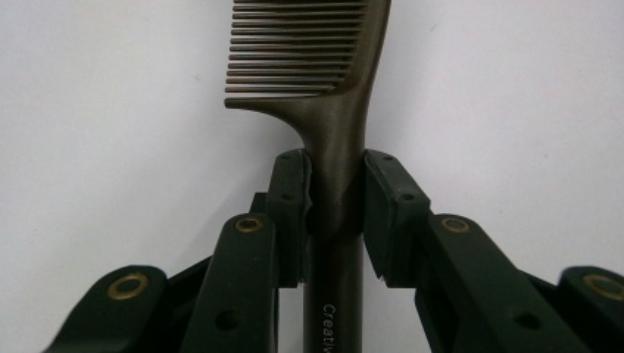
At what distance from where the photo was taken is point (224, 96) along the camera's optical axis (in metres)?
0.139

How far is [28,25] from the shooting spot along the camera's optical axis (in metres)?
0.147

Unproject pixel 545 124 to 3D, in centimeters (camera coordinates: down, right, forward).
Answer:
(-2.3, 10.0, 13.6)

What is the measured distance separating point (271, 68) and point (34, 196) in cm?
12.0

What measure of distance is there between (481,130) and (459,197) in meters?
0.031

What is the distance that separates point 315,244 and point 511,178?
9.3cm

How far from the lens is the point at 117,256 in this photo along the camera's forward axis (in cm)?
12.8

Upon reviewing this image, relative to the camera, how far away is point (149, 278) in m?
0.061

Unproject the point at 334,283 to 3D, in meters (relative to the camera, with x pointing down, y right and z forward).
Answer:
(0.030, 0.006, 0.091)

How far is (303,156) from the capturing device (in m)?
0.098

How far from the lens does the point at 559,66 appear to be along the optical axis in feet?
0.462

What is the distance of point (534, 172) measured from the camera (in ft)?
0.435

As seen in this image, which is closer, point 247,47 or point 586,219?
point 247,47

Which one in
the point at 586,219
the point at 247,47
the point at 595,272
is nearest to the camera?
the point at 595,272

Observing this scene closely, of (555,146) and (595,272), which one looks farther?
(555,146)

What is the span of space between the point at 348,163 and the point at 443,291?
0.044 m

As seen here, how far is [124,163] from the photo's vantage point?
135 millimetres

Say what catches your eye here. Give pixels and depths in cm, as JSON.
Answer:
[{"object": "dark comb", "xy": [334, 116], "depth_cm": 9.3}]
